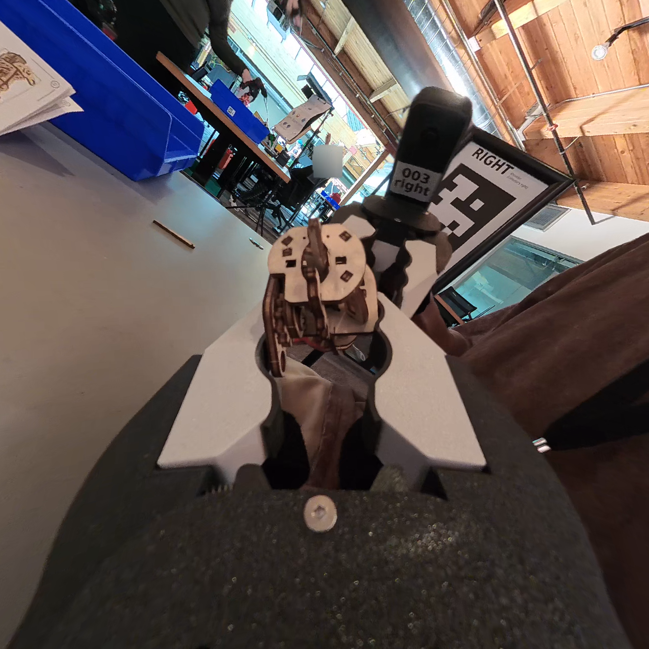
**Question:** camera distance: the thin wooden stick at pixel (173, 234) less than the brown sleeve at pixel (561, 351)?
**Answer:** No

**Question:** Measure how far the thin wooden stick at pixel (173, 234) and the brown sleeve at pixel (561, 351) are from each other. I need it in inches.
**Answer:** The distance is about 17.2 in.

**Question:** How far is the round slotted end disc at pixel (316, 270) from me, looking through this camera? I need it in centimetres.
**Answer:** That's 8.9 cm.

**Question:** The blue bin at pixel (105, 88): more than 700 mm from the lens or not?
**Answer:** No

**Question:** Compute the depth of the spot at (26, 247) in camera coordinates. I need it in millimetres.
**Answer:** 188 mm or so.

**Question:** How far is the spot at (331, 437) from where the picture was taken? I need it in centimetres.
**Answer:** Close to 30.7 cm.

